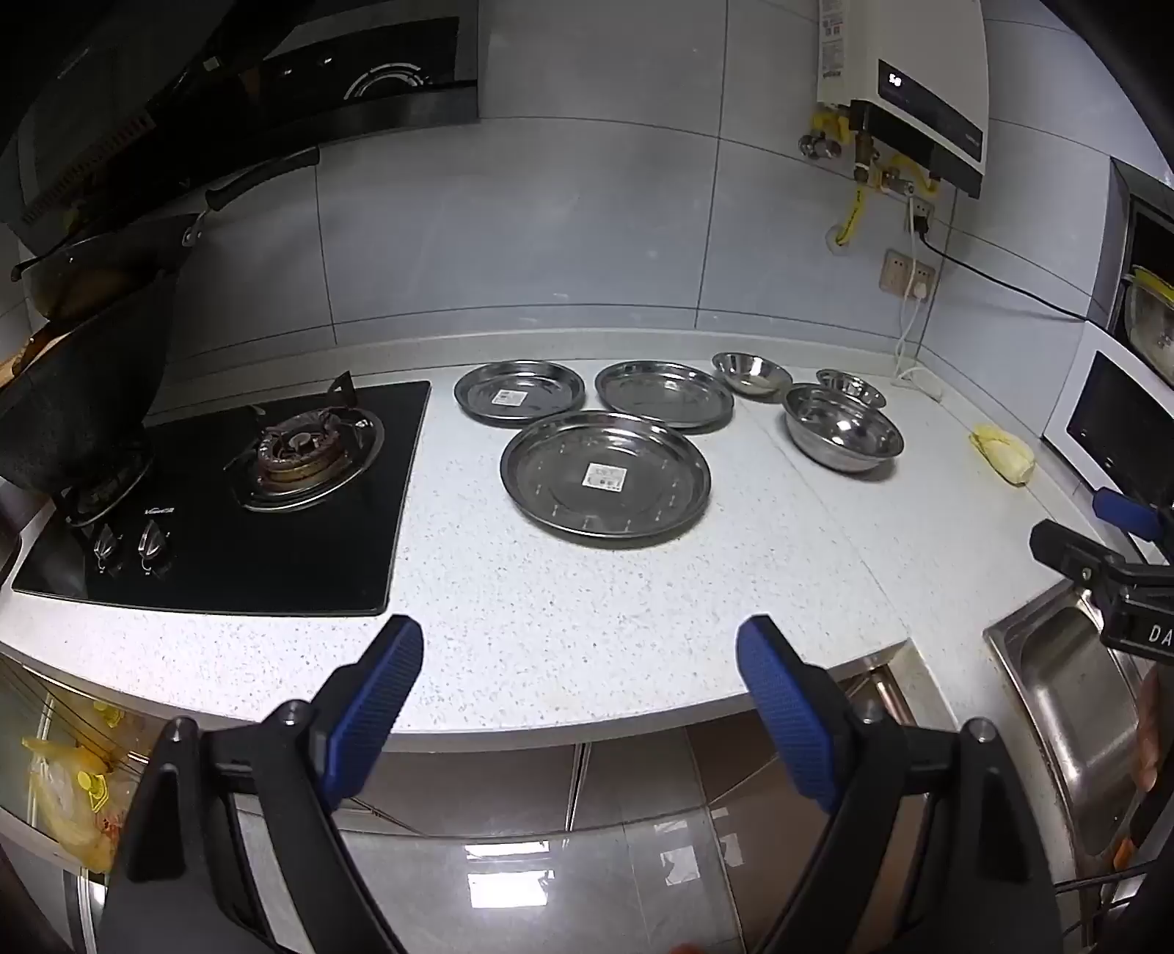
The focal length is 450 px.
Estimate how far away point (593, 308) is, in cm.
64.6
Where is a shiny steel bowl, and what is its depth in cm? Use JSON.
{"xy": [837, 379], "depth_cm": 64.2}
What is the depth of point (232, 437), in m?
0.484
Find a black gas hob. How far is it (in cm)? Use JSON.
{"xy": [271, 508], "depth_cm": 37.8}
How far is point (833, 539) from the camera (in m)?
0.397
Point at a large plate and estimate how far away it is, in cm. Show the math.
Pixel: (601, 475)
Edge pixels: (501, 468), (709, 483)
Span in the image = √((709 - 501)² + (483 - 468)²) = 209 px
Real span ≈ 20.6 cm
Distance from the camera = focal length · real span / span in the image = 450 · 20.6 / 209 = 44.4 cm
